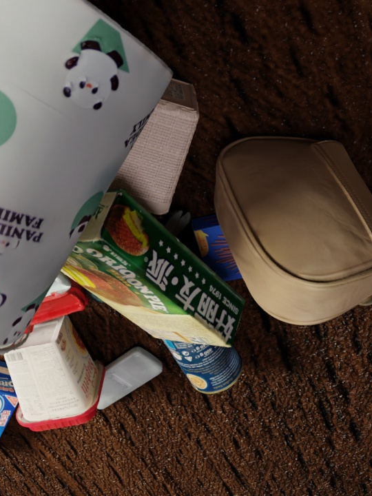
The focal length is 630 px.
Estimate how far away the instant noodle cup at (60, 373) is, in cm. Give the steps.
Edge pixels: (54, 319), (54, 428)
True size ≈ 14.5 cm
Size in the image = 428 − 319 = 109 px
Distance from the camera = focal length × true size / size in the image = 630 × 14.5 / 109 = 83.8 cm
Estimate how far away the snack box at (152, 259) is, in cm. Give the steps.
Edge pixels: (86, 226), (230, 342)
True size ≈ 19.7 cm
Size in the image = √((230 − 86)² + (342 − 226)²) = 185 px
Distance from the camera = focal length × true size / size in the image = 630 × 19.7 / 185 = 67.1 cm
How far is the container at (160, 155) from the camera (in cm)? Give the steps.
Edge pixels: (193, 87), (137, 200)
True size ≈ 12.5 cm
Size in the image = √((193 − 137)² + (200 − 87)²) = 126 px
Distance from the camera = focal length × true size / size in the image = 630 × 12.5 / 126 = 62.5 cm
